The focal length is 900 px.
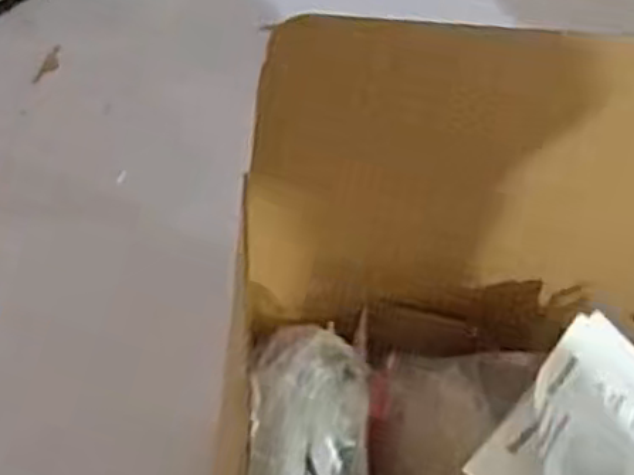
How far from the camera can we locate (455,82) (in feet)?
1.022

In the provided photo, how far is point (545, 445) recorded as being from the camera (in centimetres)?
34.0

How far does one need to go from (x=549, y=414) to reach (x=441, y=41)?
0.464 ft

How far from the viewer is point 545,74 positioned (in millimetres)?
313

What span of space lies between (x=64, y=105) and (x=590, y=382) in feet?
1.337

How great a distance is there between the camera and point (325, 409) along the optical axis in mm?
354

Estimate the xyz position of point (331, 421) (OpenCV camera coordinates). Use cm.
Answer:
(0.4, 7.0, 35.4)

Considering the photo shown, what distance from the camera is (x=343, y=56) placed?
296 millimetres

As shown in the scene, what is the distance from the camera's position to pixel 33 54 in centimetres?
62.9

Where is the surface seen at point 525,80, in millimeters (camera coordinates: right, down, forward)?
(70, -54, 314)

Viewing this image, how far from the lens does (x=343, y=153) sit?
1.087 ft

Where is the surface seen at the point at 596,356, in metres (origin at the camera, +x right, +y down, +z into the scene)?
(0.103, 0.043, 0.358)

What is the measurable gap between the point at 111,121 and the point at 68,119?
3.0 centimetres

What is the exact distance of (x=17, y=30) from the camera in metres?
0.641

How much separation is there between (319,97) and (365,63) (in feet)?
0.065

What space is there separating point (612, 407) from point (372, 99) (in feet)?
0.483

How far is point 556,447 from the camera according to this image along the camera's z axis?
34.2cm
